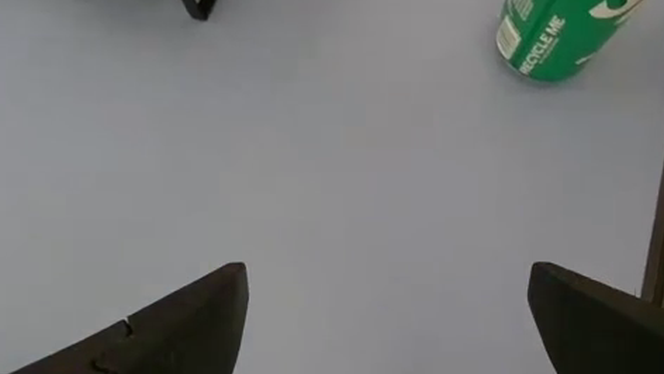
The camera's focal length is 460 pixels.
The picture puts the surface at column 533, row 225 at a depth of 269 mm.
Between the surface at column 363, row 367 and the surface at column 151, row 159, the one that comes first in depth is the surface at column 363, row 367.
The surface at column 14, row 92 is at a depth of 307 mm.
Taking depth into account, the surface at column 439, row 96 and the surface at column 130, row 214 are 207 mm apart.
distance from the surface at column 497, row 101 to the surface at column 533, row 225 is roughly 82 mm
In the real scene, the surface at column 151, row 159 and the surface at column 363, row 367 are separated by 182 mm, point to point.
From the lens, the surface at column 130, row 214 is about 282 mm away.
